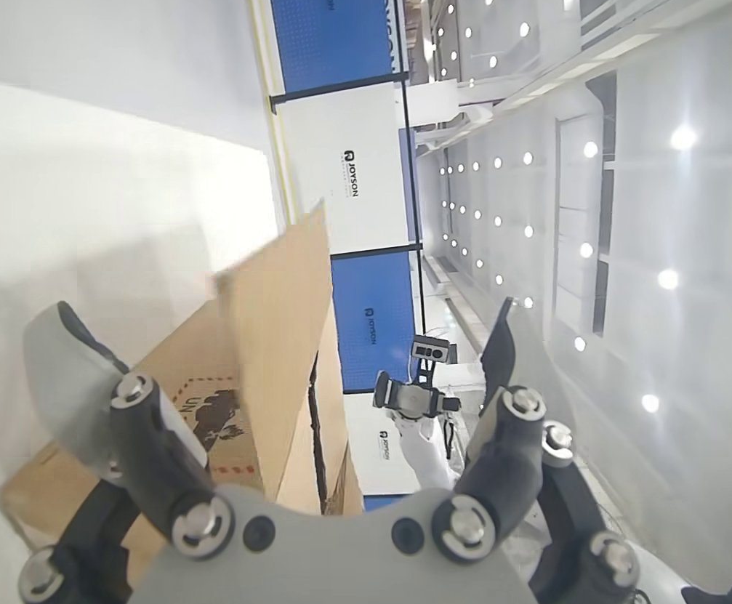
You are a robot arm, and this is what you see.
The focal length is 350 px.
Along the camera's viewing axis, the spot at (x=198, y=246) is 41.6 centimetres out.
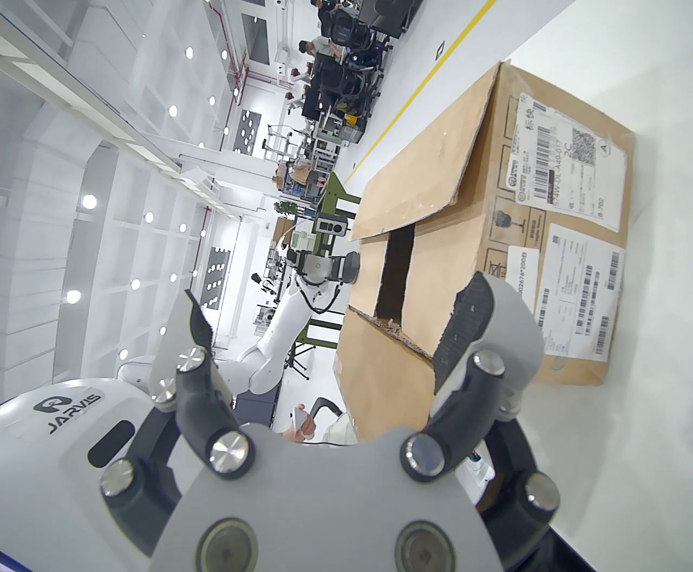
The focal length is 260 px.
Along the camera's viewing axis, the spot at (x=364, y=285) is 41.3 centimetres out.
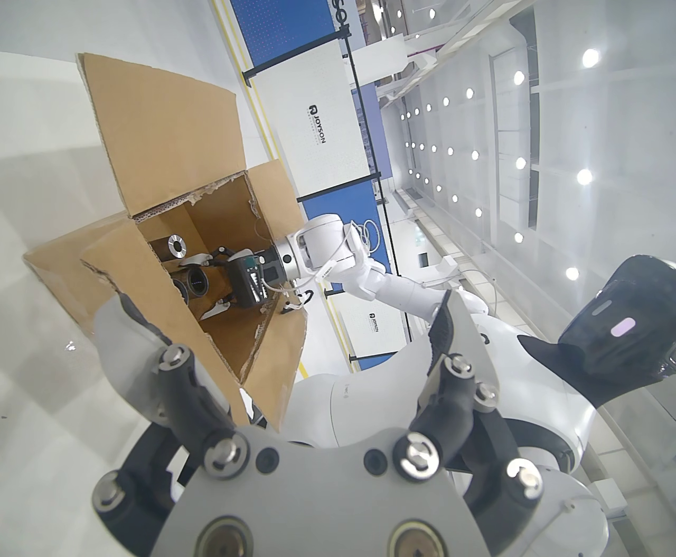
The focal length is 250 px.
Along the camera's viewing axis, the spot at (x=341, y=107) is 262.5 centimetres out.
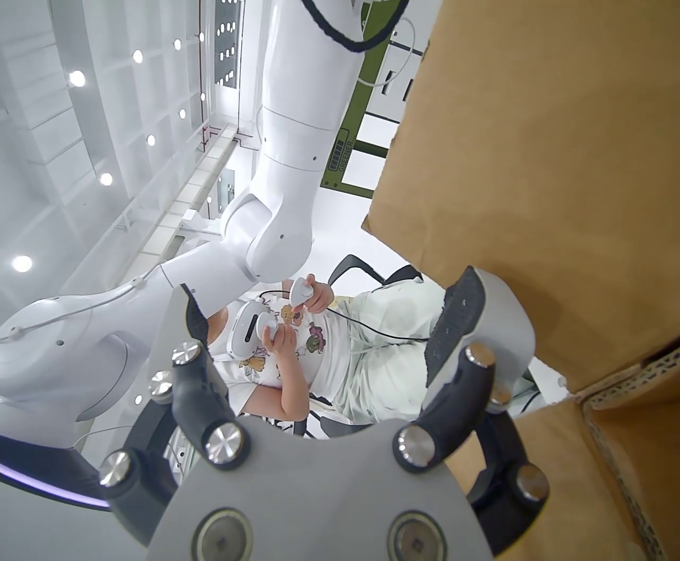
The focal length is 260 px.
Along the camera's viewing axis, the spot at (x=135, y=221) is 501.3 centimetres out.
